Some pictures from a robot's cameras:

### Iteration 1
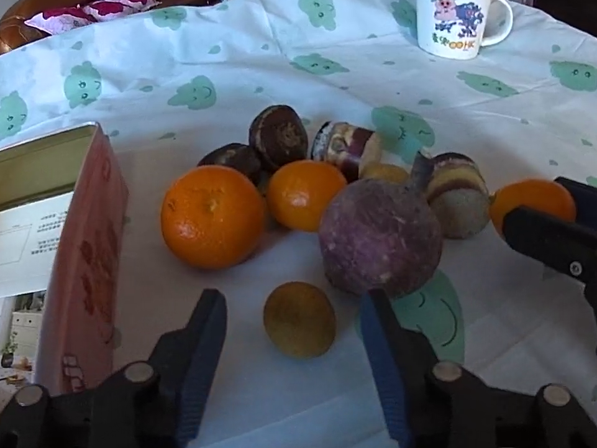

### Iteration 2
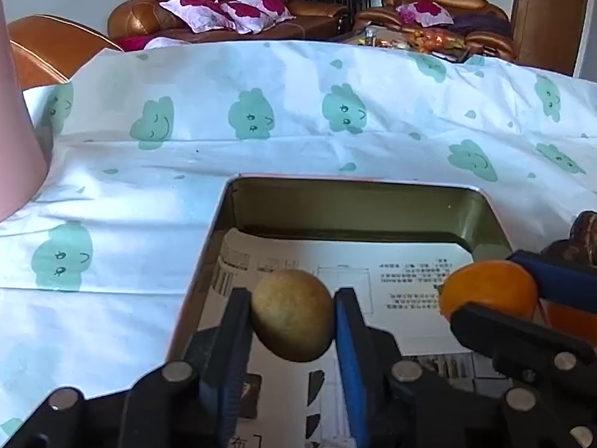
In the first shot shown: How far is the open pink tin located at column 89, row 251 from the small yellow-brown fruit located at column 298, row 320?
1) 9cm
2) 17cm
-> 1
